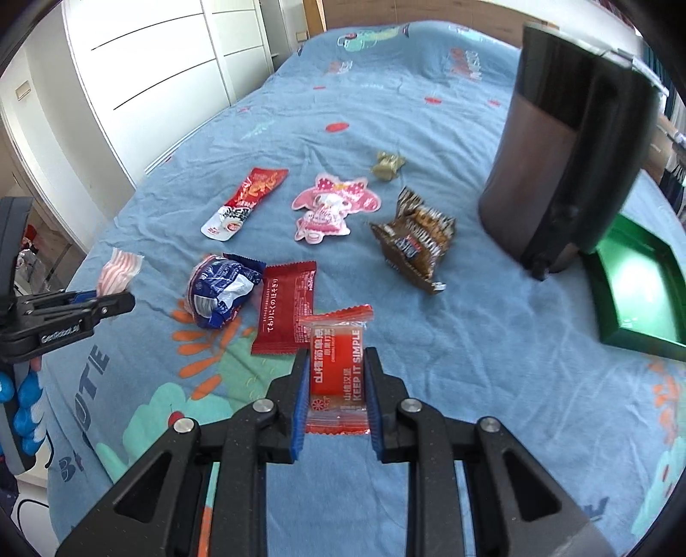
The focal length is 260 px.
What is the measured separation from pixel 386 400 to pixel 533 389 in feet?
0.537

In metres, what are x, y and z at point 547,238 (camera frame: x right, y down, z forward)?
(0.203, -0.047, 0.189)

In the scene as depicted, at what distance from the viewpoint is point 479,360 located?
0.176 meters

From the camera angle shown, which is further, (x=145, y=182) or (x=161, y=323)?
(x=145, y=182)

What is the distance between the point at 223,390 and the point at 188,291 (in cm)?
10.0

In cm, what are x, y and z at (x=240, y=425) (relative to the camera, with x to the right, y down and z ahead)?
(-2.7, 4.0, 6.5)

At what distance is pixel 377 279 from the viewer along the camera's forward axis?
23.4 cm

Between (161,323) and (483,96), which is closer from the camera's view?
(161,323)

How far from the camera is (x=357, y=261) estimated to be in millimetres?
247

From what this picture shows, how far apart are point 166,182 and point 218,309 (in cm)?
41.0

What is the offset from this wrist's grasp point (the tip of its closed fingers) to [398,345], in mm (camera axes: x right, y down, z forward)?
(47, 8, 68)

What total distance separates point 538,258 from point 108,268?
16.24 inches

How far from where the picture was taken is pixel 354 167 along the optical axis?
1.097 ft

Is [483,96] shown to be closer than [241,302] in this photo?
No

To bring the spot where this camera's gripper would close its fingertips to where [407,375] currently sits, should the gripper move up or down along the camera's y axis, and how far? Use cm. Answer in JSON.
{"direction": "down", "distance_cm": 2.9}

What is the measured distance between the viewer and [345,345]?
4.41 inches

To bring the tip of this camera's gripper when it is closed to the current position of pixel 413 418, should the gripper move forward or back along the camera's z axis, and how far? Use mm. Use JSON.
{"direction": "back", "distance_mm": 61}

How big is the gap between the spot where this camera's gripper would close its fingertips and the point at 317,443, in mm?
83

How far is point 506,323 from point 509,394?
0.201 ft

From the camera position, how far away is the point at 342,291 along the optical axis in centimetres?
23.2

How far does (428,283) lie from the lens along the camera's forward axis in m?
0.207

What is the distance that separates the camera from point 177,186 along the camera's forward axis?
0.412 metres

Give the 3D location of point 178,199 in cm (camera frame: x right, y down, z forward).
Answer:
(-27.4, -15.4, 38.3)

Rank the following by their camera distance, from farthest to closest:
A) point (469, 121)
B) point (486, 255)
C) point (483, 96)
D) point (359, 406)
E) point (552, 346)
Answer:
point (483, 96) → point (469, 121) → point (486, 255) → point (552, 346) → point (359, 406)

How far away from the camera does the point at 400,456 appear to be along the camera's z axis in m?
0.063

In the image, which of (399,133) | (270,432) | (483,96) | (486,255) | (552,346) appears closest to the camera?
(270,432)

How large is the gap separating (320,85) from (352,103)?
0.303 m
